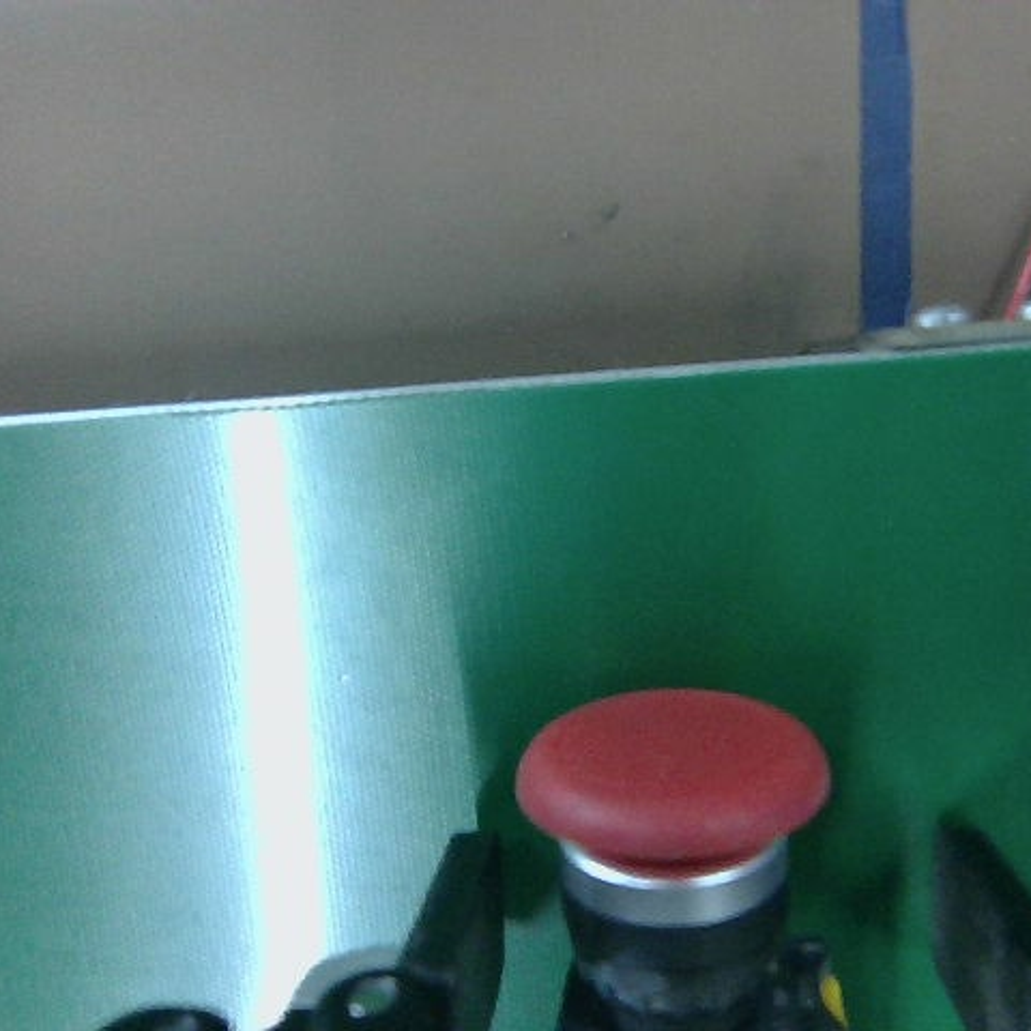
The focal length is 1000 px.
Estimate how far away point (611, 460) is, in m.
0.138
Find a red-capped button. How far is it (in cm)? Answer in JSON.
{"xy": [671, 782], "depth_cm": 12.5}
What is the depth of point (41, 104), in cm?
20.4
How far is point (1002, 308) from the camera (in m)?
0.202
